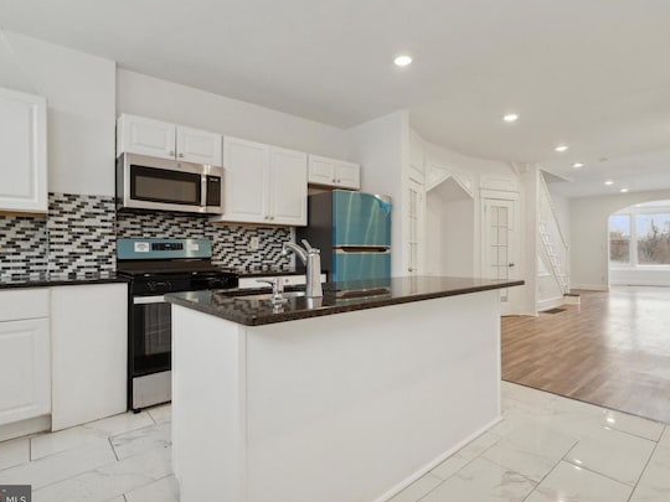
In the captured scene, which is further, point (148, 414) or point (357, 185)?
point (357, 185)

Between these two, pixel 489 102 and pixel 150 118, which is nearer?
pixel 150 118

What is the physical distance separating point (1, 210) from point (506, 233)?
6581 mm

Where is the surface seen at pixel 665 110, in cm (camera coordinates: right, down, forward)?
(362, -153, 411)

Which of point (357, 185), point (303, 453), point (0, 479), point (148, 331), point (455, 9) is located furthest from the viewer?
point (357, 185)

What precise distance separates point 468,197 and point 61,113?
5.44m

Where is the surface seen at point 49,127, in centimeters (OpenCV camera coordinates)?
(-207, -90, 282)

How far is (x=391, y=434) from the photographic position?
5.92 feet

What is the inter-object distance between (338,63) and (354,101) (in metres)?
0.74

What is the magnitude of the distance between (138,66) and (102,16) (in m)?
0.65

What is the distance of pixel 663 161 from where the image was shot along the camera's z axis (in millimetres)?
6646

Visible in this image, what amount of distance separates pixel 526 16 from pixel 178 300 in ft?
8.79

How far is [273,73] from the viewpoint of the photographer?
10.6ft

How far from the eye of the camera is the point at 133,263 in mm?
3150

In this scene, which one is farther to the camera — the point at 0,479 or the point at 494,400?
the point at 494,400

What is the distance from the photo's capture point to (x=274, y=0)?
2.32 meters

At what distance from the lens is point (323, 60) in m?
3.02

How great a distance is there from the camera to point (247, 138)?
3.88 m

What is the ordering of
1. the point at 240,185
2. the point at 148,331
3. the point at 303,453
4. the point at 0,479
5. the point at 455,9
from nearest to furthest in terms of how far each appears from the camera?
the point at 303,453 → the point at 0,479 → the point at 455,9 → the point at 148,331 → the point at 240,185

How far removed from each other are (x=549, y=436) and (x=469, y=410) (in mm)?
523

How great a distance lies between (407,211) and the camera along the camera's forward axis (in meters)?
4.19

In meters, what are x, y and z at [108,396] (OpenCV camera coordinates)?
(-1.57, 1.01, 2.70)

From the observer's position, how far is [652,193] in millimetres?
9885
